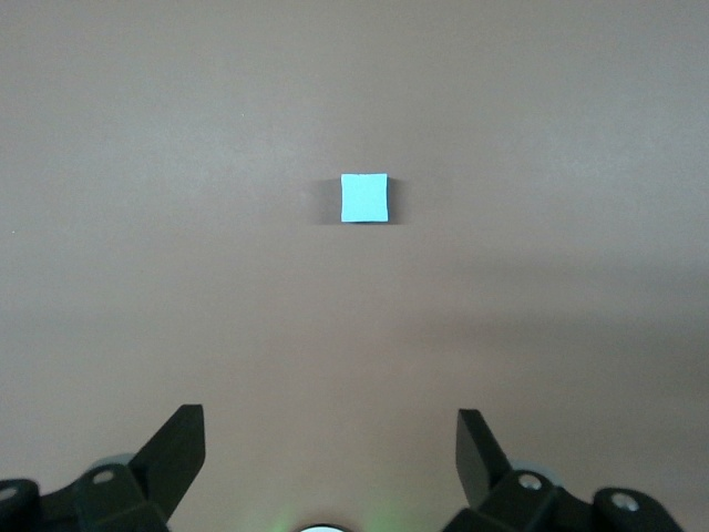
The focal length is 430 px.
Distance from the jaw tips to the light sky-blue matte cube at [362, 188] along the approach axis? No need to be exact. The light sky-blue matte cube at [362, 188] is 40cm ahead.
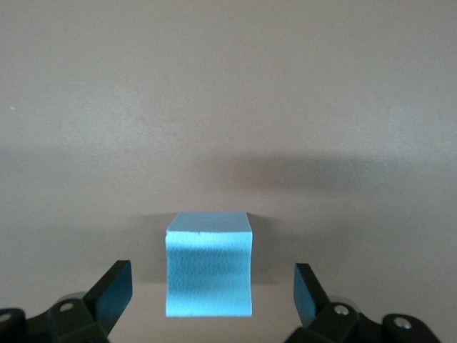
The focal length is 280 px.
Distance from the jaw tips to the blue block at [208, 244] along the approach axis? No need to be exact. The blue block at [208, 244] is 2cm ahead.
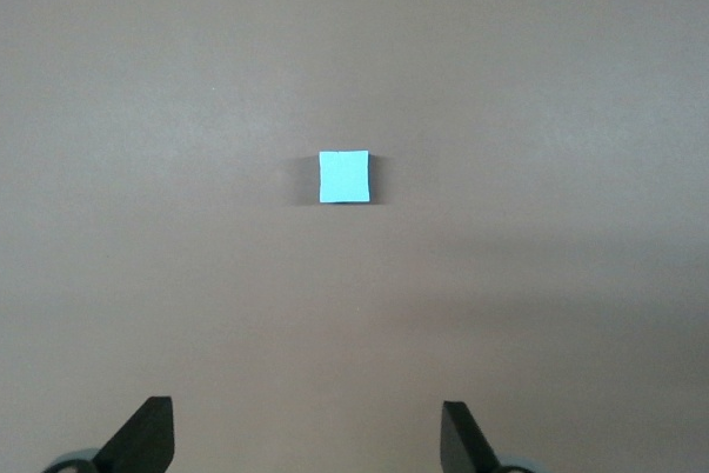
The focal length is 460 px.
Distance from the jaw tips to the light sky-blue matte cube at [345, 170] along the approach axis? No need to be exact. The light sky-blue matte cube at [345, 170] is 39cm ahead.
